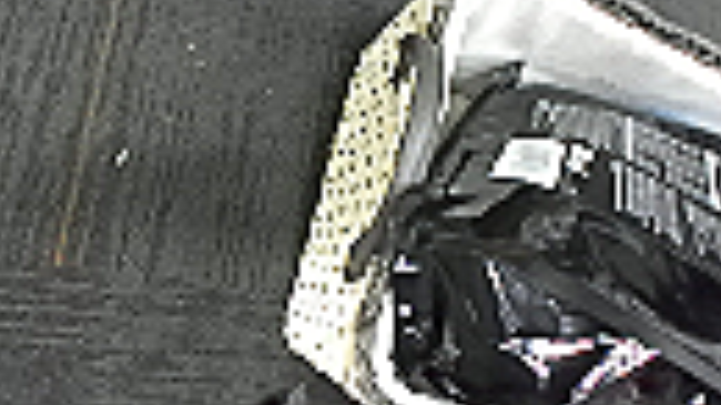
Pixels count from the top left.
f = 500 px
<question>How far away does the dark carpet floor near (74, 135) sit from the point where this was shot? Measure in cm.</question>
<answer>approximately 37.5 cm</answer>
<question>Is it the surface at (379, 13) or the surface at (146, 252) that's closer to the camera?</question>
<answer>the surface at (146, 252)</answer>
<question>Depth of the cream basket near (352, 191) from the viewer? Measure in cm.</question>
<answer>approximately 34.6 cm</answer>
